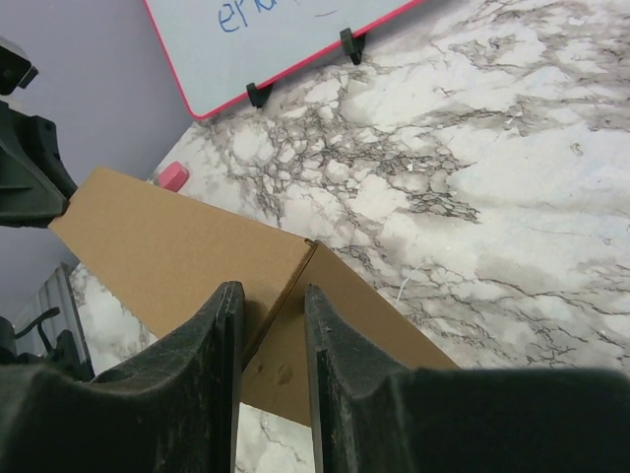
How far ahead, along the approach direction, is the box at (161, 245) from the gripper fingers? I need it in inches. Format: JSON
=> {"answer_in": 1.9}
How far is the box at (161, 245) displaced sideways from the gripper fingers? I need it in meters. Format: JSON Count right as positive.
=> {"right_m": -0.057}
